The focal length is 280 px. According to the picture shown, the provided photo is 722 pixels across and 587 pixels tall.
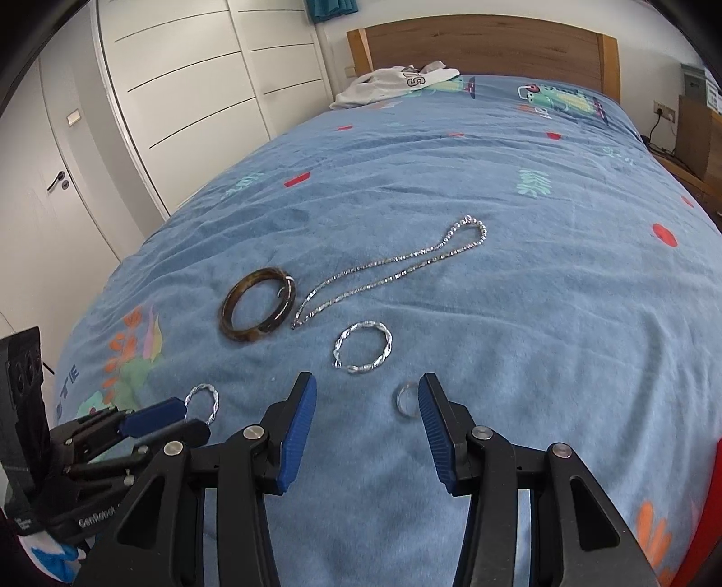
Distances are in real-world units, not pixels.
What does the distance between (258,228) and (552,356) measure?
1.082 ft

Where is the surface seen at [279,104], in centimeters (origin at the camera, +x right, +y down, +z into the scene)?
(-48.8, -113.0, 118.5)

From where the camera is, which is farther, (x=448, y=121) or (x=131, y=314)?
(x=448, y=121)

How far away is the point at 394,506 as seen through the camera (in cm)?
11.1

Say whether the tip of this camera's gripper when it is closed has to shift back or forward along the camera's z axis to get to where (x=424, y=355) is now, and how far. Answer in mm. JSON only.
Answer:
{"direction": "forward", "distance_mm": 34}

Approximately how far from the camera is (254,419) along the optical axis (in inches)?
6.36

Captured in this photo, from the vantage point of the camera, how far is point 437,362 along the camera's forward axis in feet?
0.52

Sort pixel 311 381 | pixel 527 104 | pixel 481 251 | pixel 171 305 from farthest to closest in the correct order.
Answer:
pixel 527 104 > pixel 171 305 > pixel 481 251 > pixel 311 381

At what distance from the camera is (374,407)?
0.490 ft

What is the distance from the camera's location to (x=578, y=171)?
30.1 cm

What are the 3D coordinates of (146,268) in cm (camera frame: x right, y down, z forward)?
(-39.6, -7.1, 38.1)

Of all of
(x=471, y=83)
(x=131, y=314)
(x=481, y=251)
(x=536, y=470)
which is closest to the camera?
(x=536, y=470)

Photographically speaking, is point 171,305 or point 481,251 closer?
point 481,251

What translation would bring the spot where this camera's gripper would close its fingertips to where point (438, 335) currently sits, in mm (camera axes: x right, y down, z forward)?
(43, -19, 40)

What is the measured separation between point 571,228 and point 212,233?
454 mm

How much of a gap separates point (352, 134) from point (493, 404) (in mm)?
627

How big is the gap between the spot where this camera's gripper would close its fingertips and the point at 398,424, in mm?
32

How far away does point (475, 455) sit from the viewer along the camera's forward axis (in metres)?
0.07

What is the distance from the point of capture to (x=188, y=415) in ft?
0.57

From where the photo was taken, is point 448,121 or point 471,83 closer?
point 448,121

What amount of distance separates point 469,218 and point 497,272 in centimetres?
7.5

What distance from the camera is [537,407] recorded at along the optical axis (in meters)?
0.12

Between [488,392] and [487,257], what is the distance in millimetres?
113

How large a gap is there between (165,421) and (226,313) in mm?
111

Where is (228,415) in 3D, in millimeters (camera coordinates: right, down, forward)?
(-98, 76, 168)

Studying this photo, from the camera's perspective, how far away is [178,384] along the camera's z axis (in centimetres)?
19.3

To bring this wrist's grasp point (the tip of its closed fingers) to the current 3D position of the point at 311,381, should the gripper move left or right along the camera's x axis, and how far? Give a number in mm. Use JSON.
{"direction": "left", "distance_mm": 24}
